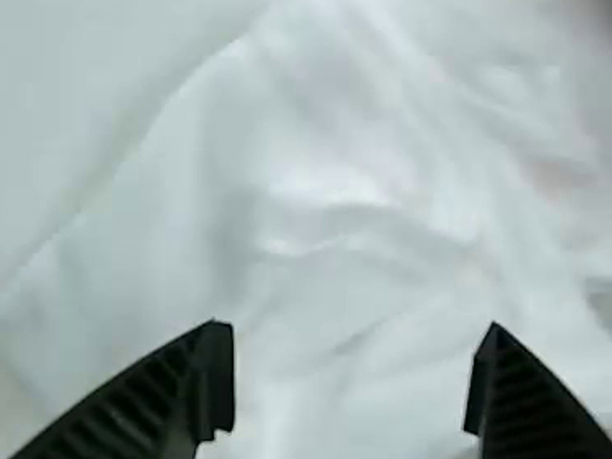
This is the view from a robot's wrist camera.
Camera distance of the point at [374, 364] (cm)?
24.1 cm
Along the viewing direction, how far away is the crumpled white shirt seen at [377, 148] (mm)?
227 mm
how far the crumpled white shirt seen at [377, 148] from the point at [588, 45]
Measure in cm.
6.6 cm
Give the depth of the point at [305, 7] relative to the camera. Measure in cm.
21.9 cm
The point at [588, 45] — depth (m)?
0.219 m
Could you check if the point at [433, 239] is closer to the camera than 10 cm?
Nope
